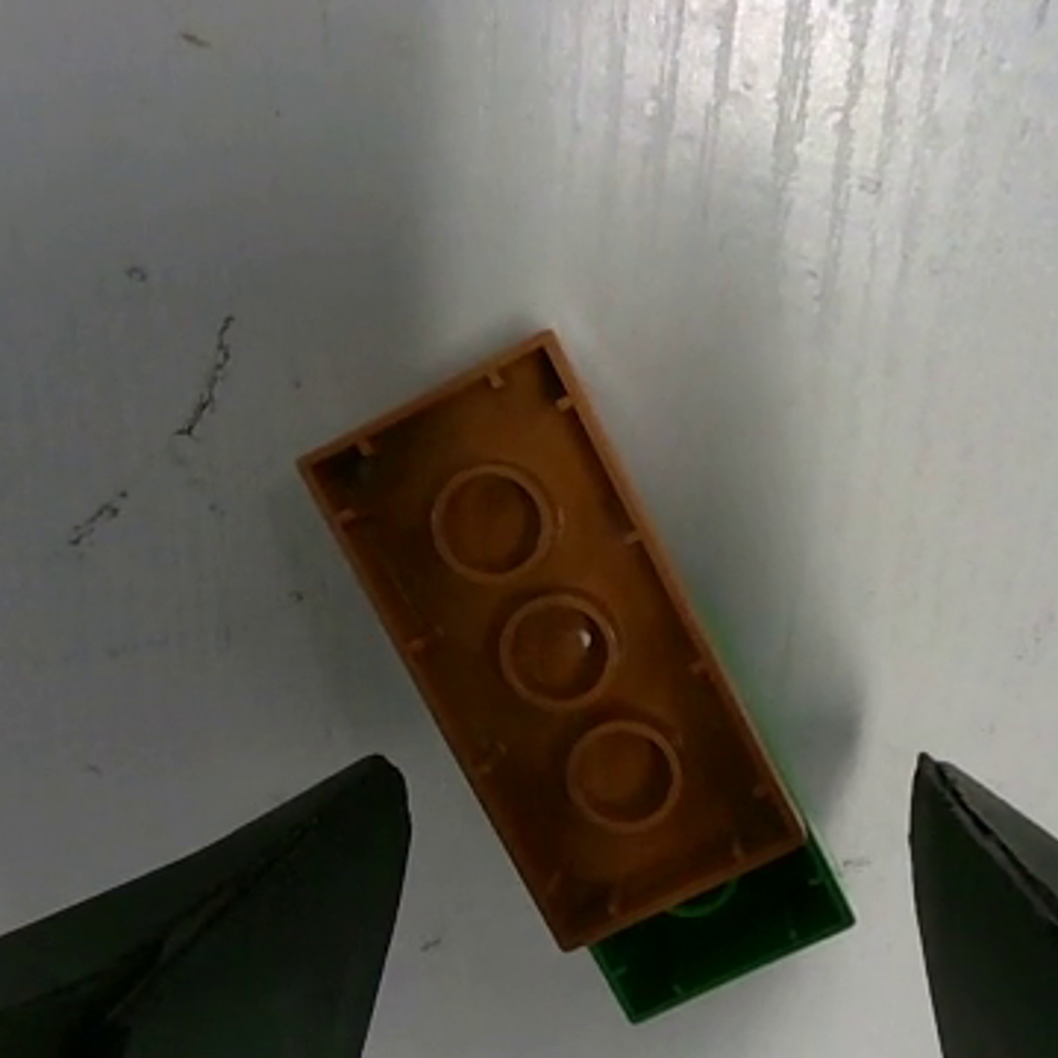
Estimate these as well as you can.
(1) Tell me: right or left, which way does the dark green brick located at [718, 947] have to move to be centred across the width of the photo?
Solution: Left
(2) At a 20 millimeters opening, is the orange brick located at [559, 645] too wide for the gripper fingers? Answer yes or no.
Solution: Yes
(3) Regarding the picture, is the orange brick located at [559, 645] down or up from the dark green brick located at [718, 947]?
Solution: Up
(4) To get to the orange brick located at [559, 645], must the dark green brick located at [718, 947] move right or left in the picture?
Solution: Left
